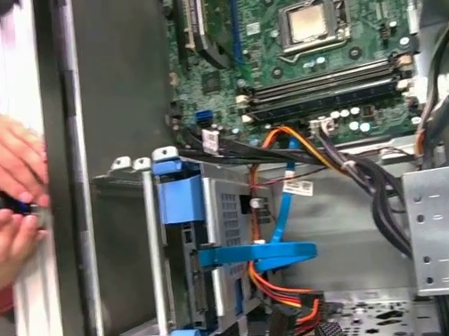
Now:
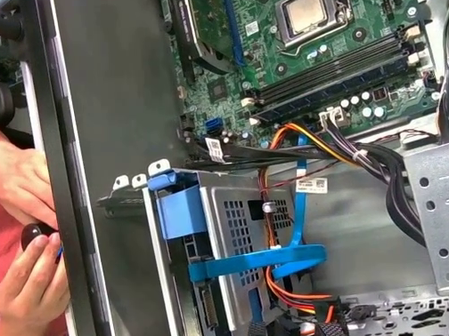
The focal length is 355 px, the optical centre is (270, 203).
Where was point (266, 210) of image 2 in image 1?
[254, 205]
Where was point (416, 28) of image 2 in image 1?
[408, 56]
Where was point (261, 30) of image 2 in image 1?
[262, 32]
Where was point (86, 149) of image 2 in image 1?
[87, 126]
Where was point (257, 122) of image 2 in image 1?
[250, 120]
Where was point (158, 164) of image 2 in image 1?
[164, 150]
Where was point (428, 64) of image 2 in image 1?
[412, 91]
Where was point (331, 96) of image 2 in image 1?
[323, 106]
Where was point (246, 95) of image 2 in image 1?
[241, 92]
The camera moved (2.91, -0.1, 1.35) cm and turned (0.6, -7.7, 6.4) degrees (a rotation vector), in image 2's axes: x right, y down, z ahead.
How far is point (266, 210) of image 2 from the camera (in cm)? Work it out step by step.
Match in image 1: (254, 205)
Lens distortion: small
Without the rotation = (254, 205) rotated by (-0.6, 7.7, -6.4) degrees = (302, 208)
Parallax in x = 302 - 266 = 36 px
Pixels from centre = 302 - 270 = 32 px
Depth = (focal length * move right - pixels from centre * move ahead) / parallax = (355 * 2.91 - 32 * 1.35) / 36 = (1033.05 - 43.2) / 36 = 989.85 / 36 = 27.5 cm
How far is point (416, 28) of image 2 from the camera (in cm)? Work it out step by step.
Match in image 1: (408, 56)
Lens distortion: small
Without the rotation = (408, 56) rotated by (-0.6, 7.7, -6.4) degrees = (447, 33)
Parallax in x = 447 - 416 = 31 px
Pixels from centre = 447 - 270 = 177 px
Depth = (focal length * move right - pixels from centre * move ahead) / parallax = (355 * 2.91 - 177 * 1.35) / 31 = (1033.05 - 238.95) / 31 = 794.1 / 31 = 25.6 cm
